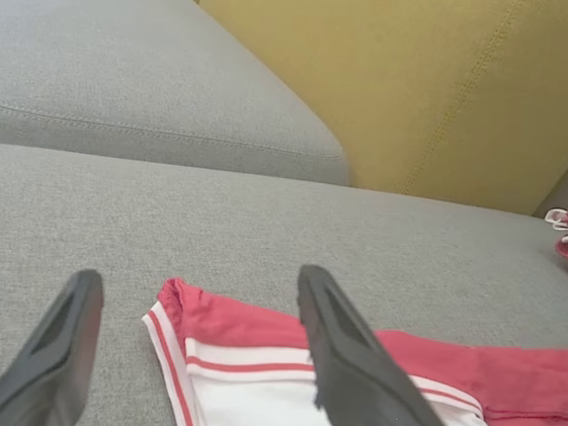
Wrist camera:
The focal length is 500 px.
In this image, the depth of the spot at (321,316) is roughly 0.094 m.
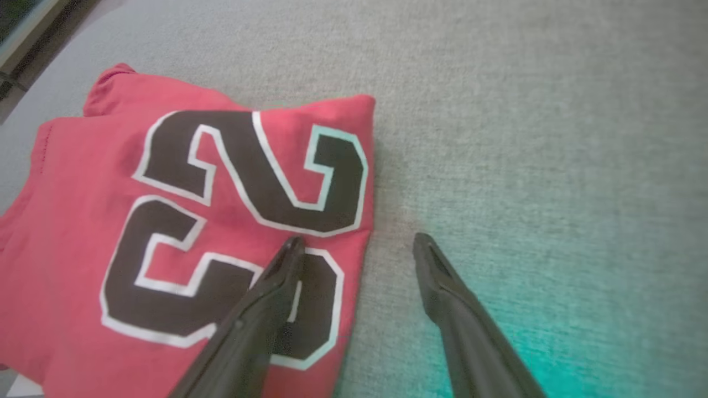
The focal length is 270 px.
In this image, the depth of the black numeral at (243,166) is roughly 0.092 m.
